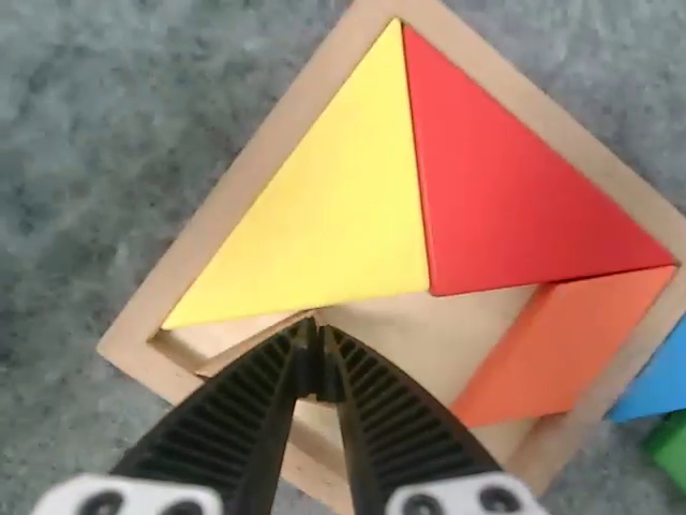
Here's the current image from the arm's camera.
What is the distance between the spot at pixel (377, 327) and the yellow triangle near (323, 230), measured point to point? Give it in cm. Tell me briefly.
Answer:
Just about 3.2 centimeters.
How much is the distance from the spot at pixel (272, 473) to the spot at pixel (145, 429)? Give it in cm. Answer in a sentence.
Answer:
That's roughly 5.3 centimeters.
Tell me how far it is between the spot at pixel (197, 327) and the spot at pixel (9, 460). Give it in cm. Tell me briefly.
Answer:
Approximately 6.3 centimeters.
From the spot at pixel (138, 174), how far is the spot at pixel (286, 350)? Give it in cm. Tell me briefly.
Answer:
About 6.0 centimeters apart.
